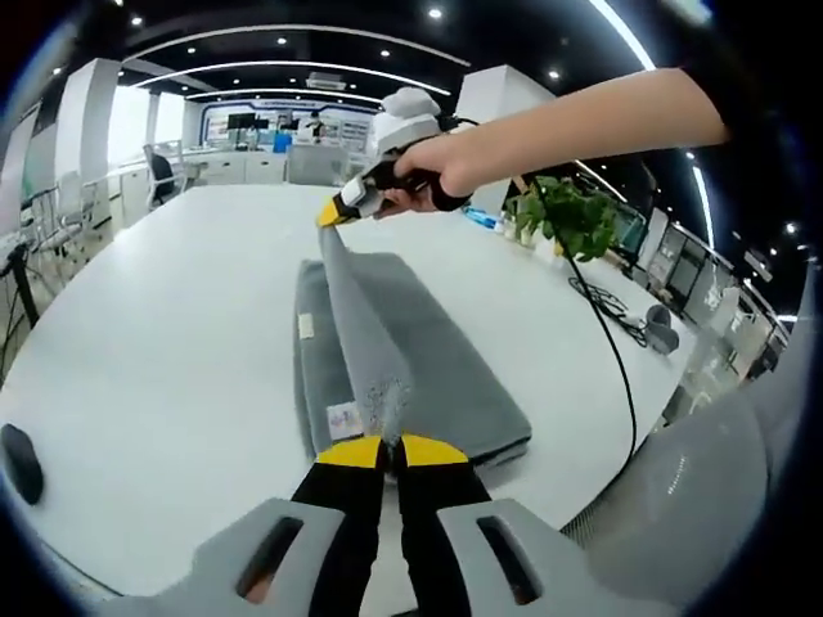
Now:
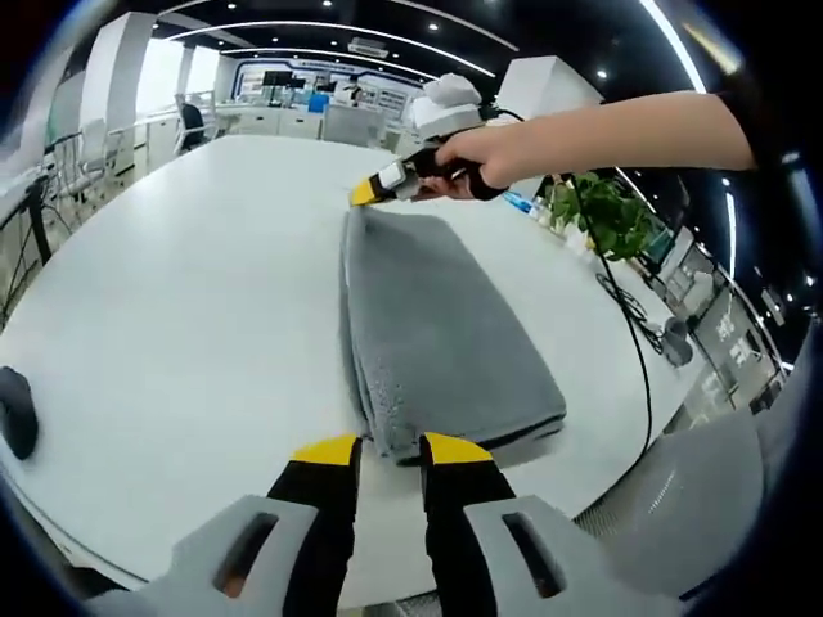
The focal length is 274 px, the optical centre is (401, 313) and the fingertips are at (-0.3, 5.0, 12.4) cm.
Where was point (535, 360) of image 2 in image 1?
[493, 386]
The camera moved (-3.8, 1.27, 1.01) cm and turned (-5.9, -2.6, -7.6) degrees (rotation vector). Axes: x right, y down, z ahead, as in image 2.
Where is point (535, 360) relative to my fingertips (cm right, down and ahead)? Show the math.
In image 1: (493, 386)
Lens distortion: too large to triangulate
Depth by eye ≈ 24.9 cm
Right of the camera ≈ 13.5 cm
Down from the camera ≈ 4.7 cm
From the fingertips = (right, down, depth) - fingertips = (13.5, 4.7, 24.9) - (-0.3, 5.0, 12.4) = (13.8, -0.3, 12.5) cm
Is that point where the fingertips would close? no
